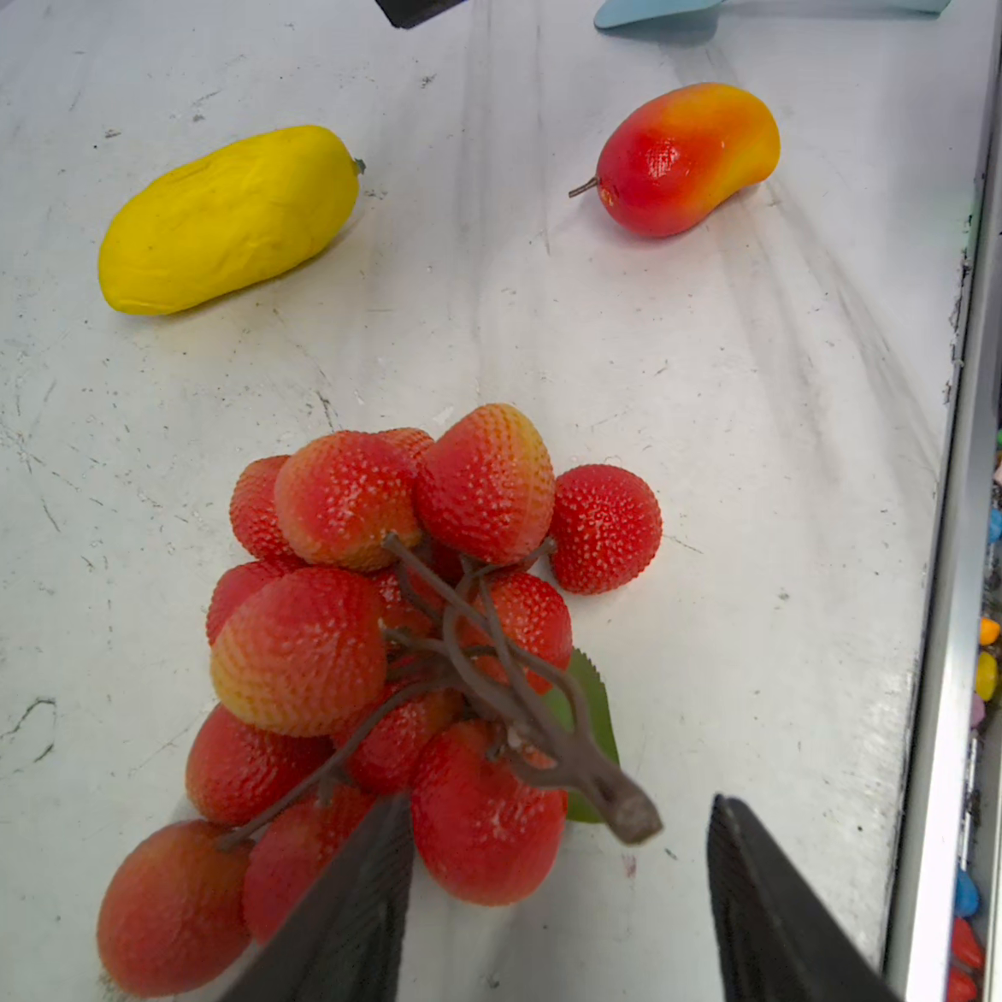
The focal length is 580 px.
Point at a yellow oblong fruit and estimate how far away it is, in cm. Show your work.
Pixel: (232, 219)
Edges: (99, 275), (357, 165)
Apparent size = √((357 - 99)² + (275 - 165)²) = 280 px
True size ≈ 12.2 cm
Depth = focal length · true size / apparent size = 580 · 12.2 / 280 = 25.3 cm
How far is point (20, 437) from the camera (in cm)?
25.7
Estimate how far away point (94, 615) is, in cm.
21.4
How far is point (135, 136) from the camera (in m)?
0.358
